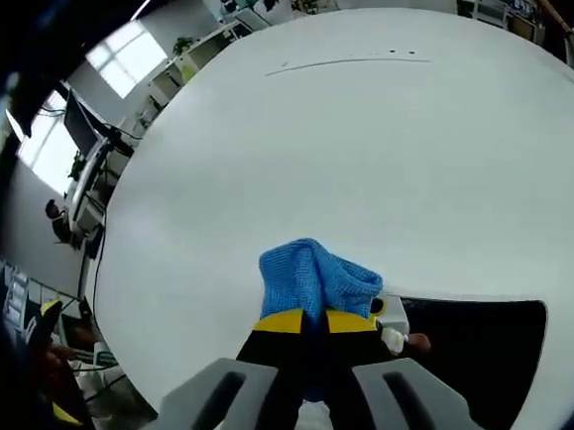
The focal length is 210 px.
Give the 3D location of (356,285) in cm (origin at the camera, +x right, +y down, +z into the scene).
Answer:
(3.5, 3.6, 9.7)

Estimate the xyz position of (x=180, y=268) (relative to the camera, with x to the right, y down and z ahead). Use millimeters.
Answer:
(-115, 57, 198)

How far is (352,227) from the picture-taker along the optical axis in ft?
0.483

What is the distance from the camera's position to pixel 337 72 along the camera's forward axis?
24.2 centimetres

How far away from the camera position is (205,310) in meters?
0.166

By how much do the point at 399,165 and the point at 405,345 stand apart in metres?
0.136

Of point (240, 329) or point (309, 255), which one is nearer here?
point (309, 255)

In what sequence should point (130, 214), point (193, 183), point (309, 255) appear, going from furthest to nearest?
1. point (130, 214)
2. point (193, 183)
3. point (309, 255)

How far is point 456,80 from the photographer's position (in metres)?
0.162

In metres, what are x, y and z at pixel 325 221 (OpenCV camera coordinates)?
(0.030, 0.005, 0.158)

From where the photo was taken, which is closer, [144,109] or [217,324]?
[217,324]

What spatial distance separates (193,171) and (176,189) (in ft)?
0.115

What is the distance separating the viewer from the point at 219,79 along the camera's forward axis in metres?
0.412

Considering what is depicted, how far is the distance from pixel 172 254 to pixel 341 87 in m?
0.288

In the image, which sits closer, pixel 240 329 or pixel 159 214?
pixel 240 329

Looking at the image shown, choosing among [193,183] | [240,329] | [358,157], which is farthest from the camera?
[193,183]

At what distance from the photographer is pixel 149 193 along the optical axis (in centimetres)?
30.1

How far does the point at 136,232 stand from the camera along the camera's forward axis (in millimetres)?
274

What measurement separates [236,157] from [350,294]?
0.197 meters

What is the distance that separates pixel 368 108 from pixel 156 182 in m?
0.335

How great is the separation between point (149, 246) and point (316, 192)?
0.235m

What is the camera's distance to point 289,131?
217 mm

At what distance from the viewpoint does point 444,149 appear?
13.9 cm
